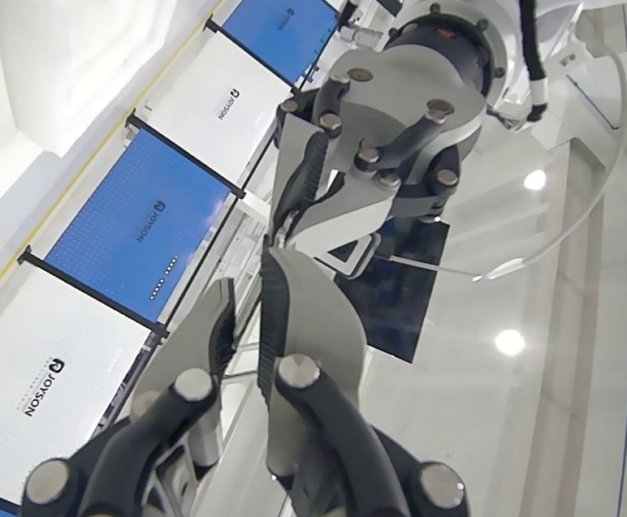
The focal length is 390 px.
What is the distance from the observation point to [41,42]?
243 mm

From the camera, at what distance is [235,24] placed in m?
3.797

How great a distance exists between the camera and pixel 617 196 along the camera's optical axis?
3817 mm

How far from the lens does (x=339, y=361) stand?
95 millimetres

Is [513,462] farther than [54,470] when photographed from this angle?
Yes

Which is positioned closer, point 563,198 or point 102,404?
point 102,404

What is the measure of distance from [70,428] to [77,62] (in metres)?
2.817

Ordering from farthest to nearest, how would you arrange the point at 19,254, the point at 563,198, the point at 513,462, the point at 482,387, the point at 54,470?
the point at 563,198 > the point at 482,387 > the point at 513,462 > the point at 19,254 > the point at 54,470

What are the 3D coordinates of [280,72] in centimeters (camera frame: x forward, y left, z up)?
(393.1, 36.5, 182.1)

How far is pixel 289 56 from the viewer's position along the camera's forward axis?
158.84 inches

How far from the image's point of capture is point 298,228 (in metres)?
0.144

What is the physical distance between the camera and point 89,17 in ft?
0.917

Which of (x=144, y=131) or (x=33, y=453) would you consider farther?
(x=144, y=131)

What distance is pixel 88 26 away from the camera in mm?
288

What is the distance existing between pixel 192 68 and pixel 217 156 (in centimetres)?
88.7

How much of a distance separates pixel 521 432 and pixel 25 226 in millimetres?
3953

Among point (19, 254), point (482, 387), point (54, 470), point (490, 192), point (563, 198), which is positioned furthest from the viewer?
point (490, 192)

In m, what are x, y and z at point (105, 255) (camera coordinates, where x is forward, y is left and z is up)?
(2.789, 1.607, 0.020)

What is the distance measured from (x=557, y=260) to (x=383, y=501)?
13.733 feet

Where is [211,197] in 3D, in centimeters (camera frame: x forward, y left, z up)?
(335.4, 92.7, 51.8)

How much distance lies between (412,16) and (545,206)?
4483mm

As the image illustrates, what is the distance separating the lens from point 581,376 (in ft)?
11.044

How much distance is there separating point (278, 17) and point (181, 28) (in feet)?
4.344
